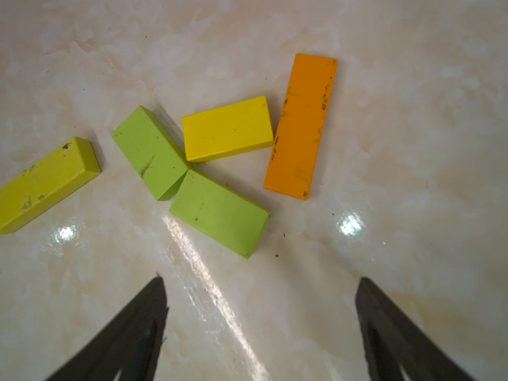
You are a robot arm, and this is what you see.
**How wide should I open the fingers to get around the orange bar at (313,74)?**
28 millimeters

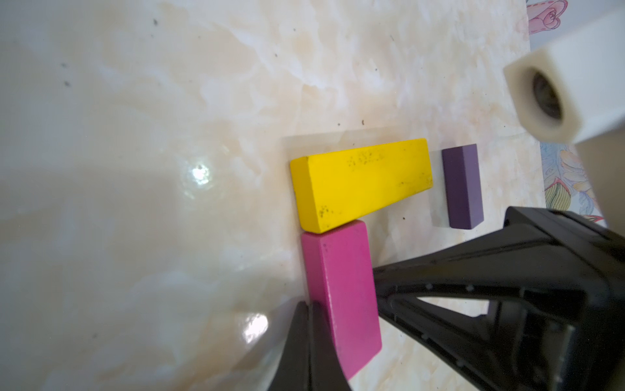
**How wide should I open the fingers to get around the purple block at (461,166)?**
27 millimeters

